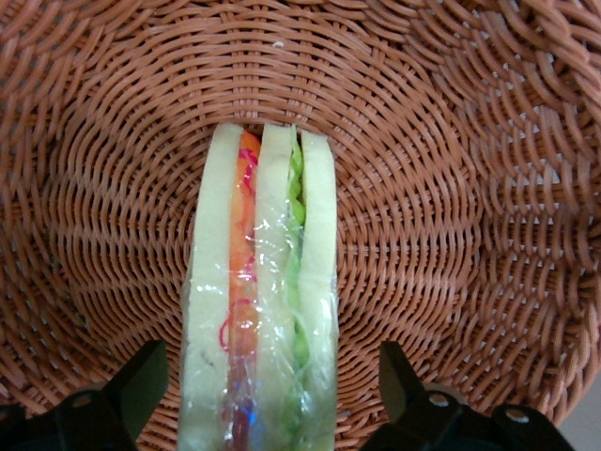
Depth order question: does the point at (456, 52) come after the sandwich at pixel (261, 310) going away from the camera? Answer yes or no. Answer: yes
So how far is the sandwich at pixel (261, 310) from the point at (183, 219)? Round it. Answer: The distance of the sandwich at pixel (261, 310) from the point at (183, 219) is about 8 cm.
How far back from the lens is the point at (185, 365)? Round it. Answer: The point at (185, 365) has a depth from the camera of 11 cm.
